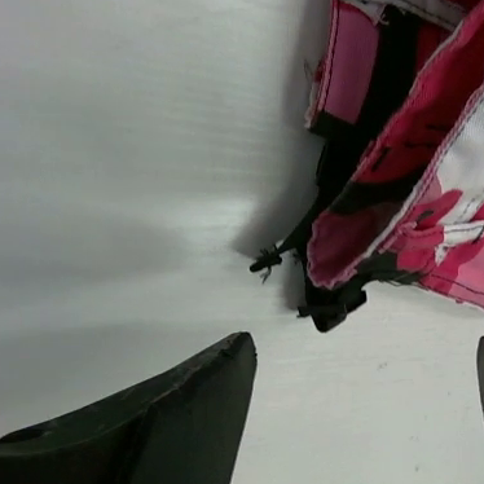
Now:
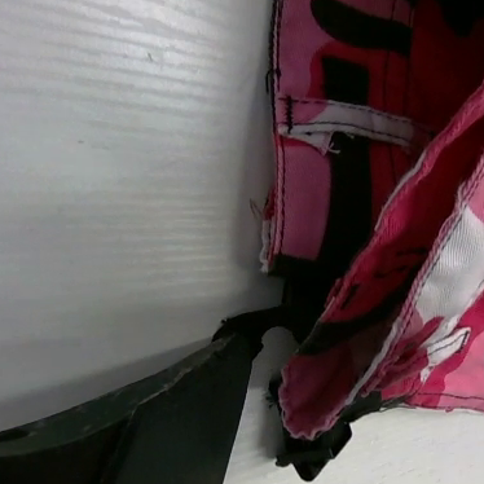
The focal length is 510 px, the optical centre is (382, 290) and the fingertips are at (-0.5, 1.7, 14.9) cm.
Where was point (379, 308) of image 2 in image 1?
[405, 179]
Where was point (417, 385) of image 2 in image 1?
[431, 264]
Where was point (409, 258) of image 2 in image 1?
[438, 134]
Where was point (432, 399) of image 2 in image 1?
[444, 284]
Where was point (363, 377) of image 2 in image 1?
[382, 233]
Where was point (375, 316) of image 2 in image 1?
[401, 187]
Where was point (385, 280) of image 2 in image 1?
[413, 151]
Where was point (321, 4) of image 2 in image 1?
out of view
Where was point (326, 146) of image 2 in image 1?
[378, 17]
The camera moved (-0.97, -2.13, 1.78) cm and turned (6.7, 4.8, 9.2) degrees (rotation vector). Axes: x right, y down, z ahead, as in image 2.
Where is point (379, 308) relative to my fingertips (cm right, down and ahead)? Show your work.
Match in image 1: (405, 179)
Lens distortion: small
Without the rotation = (405, 179) rotated by (-6.7, -4.8, -9.2) degrees = (349, 241)
Disparity in y = 241 − 308 = -67 px
Pixels from centre = 241 − 290 = -49 px
Depth = (focal length × move down − pixels from centre × move ahead) / disparity = (510 × (-2.13) − (-49) × 1.78) / (-67) = (-1086.3 − (-87.22)) / (-67) = -999.08 / (-67) = 14.9 cm
Right of the camera = (x − centre x) × depth / focal length = (379 − 382) × 14.9 / 510 = -0.1 cm
Down from the camera = (y − centre y) × depth / focal length = (308 − 290) × 14.9 / 510 = 0.5 cm
Offset = (right, down, depth) − fingertips = (-0.1, 0.5, 14.9) − (-0.5, 1.7, 14.9) = (0.4, -1.2, 0.0) cm
Between the fingers? maybe
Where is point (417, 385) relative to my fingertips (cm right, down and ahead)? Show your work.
Match in image 1: (431, 264)
Lens distortion: small
Without the rotation = (431, 264) rotated by (-6.7, -4.8, -9.2) degrees = (388, 319)
Disparity in y = 319 − 385 = -66 px
Pixels from centre = 319 − 290 = 29 px
Depth = (focal length × move down − pixels from centre × move ahead) / disparity = (510 × (-2.13) − 29 × 1.78) / (-66) = (-1086.3 − 51.62) / (-66) = -1137.92 / (-66) = 17.2 cm
Right of the camera = (x − centre x) × depth / focal length = (417 − 382) × 17.2 / 510 = 1.2 cm
Down from the camera = (y − centre y) × depth / focal length = (385 − 290) × 17.2 / 510 = 3.2 cm
Offset = (right, down, depth) − fingertips = (1.2, 3.2, 17.2) − (-0.5, 1.7, 14.9) = (1.7, 1.5, 2.3) cm
Between the fingers? no
